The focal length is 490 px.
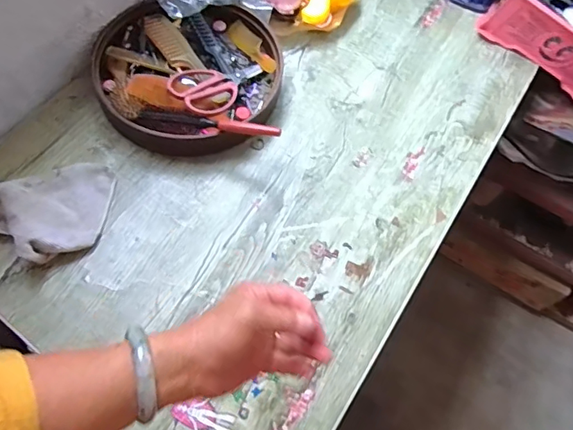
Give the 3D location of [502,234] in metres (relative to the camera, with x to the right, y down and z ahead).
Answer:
(0.551, 0.039, 1.327)

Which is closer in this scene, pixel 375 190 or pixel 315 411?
pixel 315 411

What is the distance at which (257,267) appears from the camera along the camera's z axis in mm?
676

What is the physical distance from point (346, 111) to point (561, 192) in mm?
703

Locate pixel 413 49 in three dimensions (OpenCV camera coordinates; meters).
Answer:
(0.226, -0.301, 0.870)

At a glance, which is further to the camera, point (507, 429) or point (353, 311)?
point (507, 429)

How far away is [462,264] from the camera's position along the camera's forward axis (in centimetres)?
147.3

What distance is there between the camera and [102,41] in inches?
29.50

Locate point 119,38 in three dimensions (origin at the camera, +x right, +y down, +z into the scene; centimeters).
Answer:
(-27.8, -29.4, 77.0)

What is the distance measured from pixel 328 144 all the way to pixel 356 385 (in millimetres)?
343

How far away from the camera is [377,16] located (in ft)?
2.932

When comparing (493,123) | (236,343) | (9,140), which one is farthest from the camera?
(493,123)

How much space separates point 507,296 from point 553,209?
33.8cm

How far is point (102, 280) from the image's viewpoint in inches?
25.09

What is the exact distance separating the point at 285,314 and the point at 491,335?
1.203m

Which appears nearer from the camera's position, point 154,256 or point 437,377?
point 154,256

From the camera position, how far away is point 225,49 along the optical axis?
2.656 feet

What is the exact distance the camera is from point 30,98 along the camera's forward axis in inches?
27.70

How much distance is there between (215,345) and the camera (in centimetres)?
39.4

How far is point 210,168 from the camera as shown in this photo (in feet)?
2.390

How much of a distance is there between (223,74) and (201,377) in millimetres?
491

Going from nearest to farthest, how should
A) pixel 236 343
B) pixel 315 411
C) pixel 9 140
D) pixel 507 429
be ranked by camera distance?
pixel 236 343 < pixel 315 411 < pixel 9 140 < pixel 507 429

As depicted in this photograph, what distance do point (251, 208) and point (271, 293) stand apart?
28.0 centimetres
